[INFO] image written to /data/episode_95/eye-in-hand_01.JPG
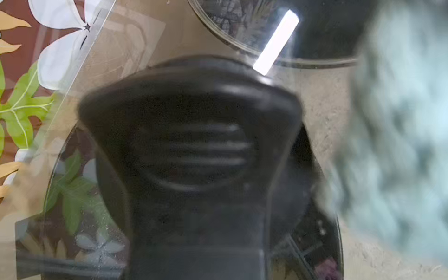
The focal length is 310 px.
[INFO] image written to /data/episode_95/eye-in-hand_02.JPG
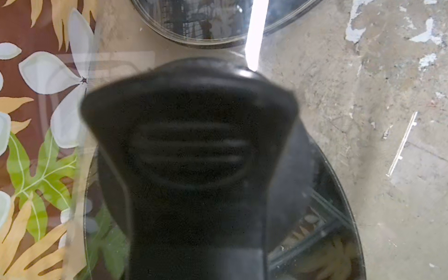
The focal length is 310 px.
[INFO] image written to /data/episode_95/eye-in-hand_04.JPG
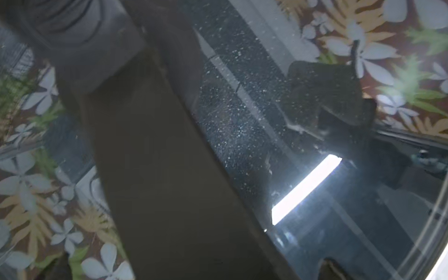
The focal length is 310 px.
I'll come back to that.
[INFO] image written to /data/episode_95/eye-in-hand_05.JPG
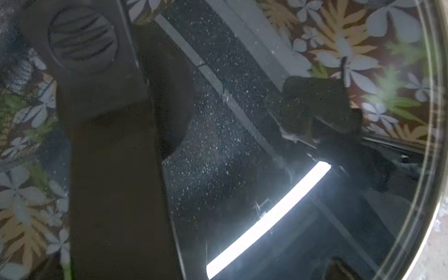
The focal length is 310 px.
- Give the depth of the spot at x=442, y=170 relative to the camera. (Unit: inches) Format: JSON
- {"answer_in": 6.7}
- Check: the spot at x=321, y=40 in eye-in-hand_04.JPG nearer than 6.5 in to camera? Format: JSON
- {"answer": false}
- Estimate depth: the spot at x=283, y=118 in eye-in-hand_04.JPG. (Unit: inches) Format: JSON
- {"answer_in": 8.9}
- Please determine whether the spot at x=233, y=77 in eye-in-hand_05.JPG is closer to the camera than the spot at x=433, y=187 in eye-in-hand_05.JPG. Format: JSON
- {"answer": false}
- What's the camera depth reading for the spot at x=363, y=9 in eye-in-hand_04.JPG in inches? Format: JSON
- {"answer_in": 8.3}
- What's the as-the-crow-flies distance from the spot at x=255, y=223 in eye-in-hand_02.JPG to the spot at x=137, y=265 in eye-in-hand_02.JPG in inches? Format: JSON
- {"answer_in": 1.0}
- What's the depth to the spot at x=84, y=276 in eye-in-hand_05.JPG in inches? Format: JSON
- {"answer_in": 3.2}
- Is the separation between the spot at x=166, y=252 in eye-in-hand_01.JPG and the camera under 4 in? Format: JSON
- {"answer": true}
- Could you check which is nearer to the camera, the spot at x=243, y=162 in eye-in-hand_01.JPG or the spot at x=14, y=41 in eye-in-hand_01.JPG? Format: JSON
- {"answer": "spot at x=243, y=162 in eye-in-hand_01.JPG"}
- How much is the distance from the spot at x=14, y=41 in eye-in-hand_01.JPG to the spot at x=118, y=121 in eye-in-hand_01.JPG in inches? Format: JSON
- {"answer_in": 18.5}
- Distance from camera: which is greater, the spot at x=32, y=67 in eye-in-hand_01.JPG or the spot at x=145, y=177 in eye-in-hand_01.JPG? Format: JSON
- {"answer": "spot at x=32, y=67 in eye-in-hand_01.JPG"}
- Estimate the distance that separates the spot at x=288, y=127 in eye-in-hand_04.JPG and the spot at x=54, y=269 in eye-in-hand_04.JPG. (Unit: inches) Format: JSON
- {"answer_in": 6.8}
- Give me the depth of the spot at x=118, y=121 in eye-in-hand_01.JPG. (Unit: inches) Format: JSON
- {"answer_in": 2.2}
